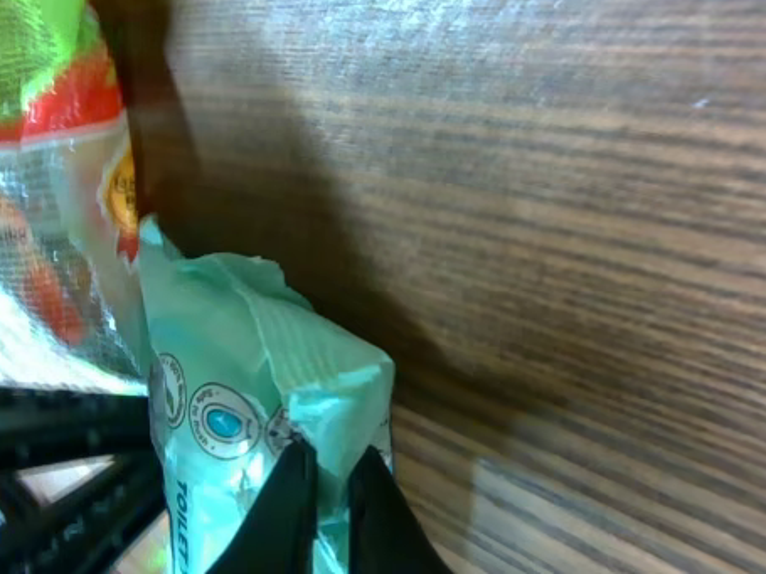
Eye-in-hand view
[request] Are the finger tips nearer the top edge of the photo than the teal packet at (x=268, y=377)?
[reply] No.
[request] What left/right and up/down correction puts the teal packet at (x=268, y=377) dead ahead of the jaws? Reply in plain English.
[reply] Translate 1.1 cm to the left and 1.7 cm up.
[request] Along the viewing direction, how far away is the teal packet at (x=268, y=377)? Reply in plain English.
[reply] 9.0 cm or so.
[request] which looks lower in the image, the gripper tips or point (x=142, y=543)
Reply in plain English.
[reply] Point (x=142, y=543) is lower in the image.
